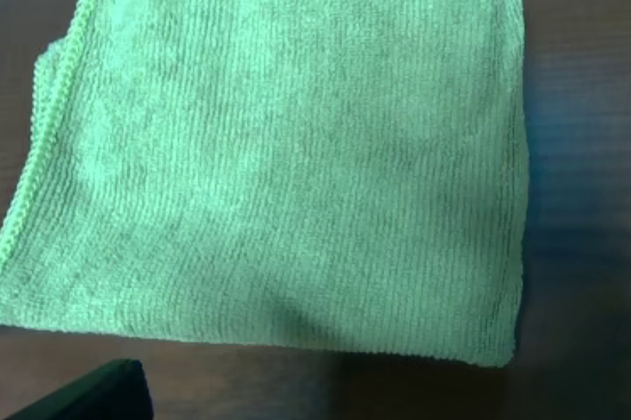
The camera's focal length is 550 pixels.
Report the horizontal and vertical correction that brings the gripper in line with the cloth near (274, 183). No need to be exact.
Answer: left by 32 mm, then up by 4 mm
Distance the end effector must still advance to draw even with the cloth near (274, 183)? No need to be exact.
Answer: 72 mm
